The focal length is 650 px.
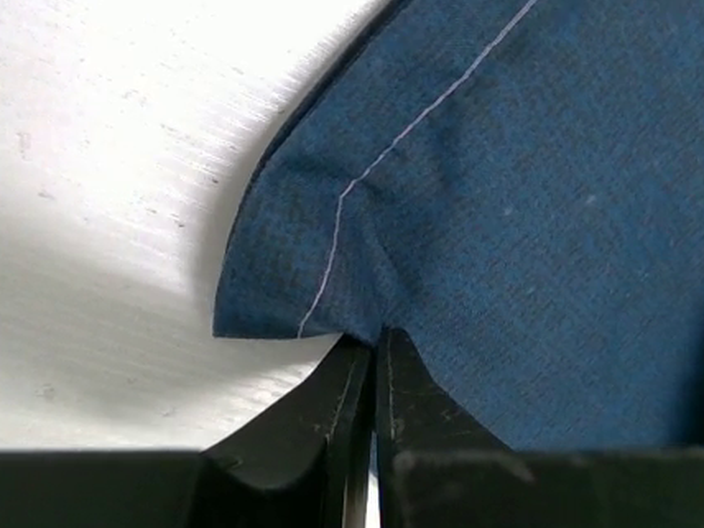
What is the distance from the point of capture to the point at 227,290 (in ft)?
0.43

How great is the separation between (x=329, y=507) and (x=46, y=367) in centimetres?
8.1

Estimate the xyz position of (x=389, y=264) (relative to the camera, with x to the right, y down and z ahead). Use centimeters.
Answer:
(0.8, 0.0, 13.8)

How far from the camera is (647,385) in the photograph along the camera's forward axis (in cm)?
17.8

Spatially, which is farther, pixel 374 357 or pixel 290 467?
pixel 374 357

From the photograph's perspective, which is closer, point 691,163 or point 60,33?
point 60,33

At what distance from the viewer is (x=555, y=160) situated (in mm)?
139

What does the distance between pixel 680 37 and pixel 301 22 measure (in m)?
0.08

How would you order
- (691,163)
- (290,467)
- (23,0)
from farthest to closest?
(691,163) > (23,0) > (290,467)

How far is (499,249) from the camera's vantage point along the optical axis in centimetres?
14.2

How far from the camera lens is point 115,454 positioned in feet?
0.12

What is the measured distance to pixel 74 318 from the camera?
5.07 inches

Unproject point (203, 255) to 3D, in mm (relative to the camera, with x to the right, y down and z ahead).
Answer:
(-30, -2, 132)

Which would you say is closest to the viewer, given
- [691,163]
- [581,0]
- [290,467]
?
[290,467]

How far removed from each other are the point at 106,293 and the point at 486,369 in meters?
0.09

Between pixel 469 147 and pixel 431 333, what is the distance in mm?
43

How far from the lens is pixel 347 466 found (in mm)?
95

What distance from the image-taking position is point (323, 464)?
0.07 m

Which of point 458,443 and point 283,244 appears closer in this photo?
point 458,443

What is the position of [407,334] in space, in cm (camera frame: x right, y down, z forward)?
(1.2, 1.5, 13.5)

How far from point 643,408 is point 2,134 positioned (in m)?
0.17

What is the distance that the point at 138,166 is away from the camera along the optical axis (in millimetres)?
122

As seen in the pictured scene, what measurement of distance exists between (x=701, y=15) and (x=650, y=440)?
120mm
